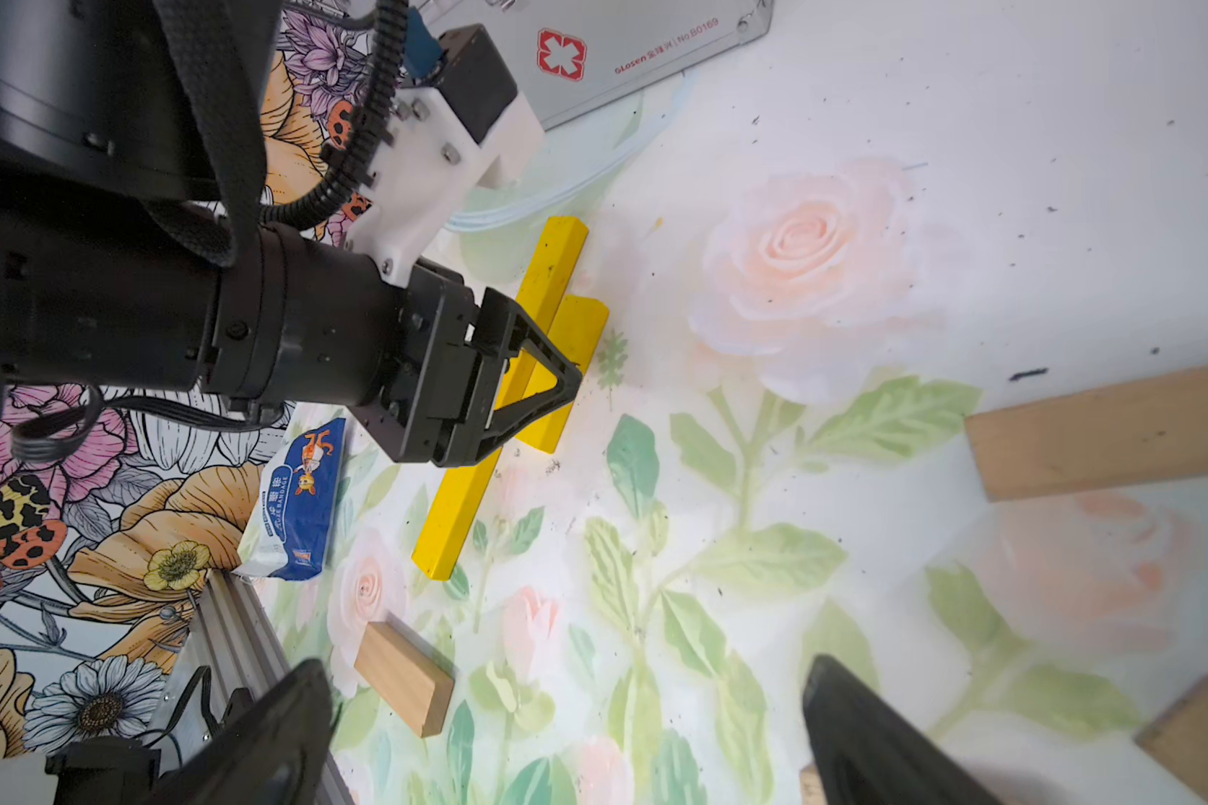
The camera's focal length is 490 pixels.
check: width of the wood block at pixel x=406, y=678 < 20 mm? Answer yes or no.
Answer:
no
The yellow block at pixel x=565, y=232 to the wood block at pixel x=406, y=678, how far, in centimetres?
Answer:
28.5
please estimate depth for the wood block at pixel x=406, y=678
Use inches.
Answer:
11.9
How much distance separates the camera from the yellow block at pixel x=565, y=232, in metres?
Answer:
0.328
